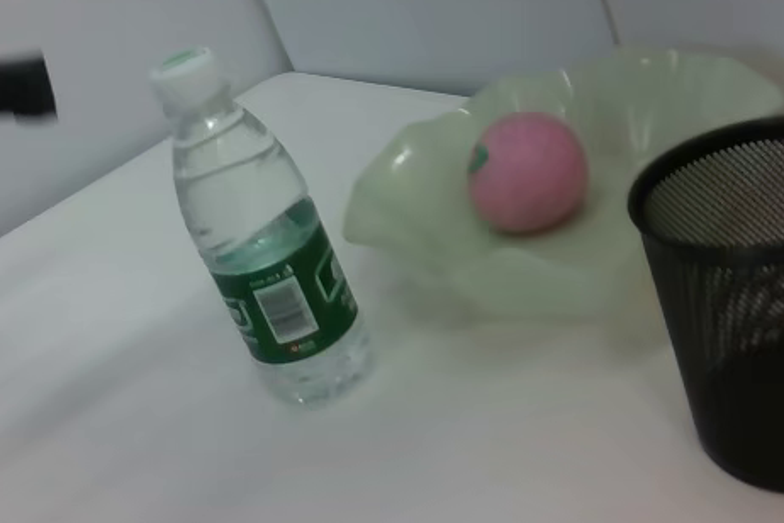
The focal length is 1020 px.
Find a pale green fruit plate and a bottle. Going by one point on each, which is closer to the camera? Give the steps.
Pale green fruit plate: at (632, 104), depth ≈ 57.4 cm
Bottle: at (258, 235), depth ≈ 46.5 cm
Comparison: 46.5 < 57.4
Closer to the camera: bottle
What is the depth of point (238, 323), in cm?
49.6
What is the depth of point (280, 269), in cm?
47.0
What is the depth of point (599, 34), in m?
0.634
